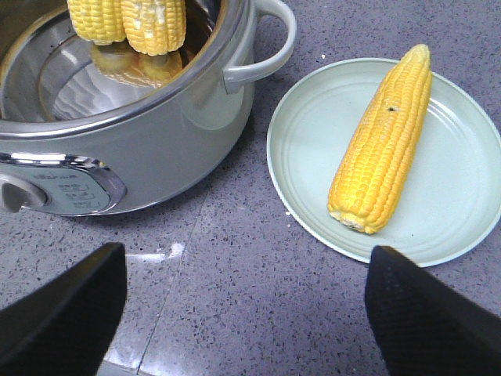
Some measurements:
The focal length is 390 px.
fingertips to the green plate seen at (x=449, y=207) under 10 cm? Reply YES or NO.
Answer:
NO
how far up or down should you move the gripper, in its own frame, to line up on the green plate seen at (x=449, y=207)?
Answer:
down: 6.8 cm
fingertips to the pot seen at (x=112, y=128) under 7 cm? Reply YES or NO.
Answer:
NO
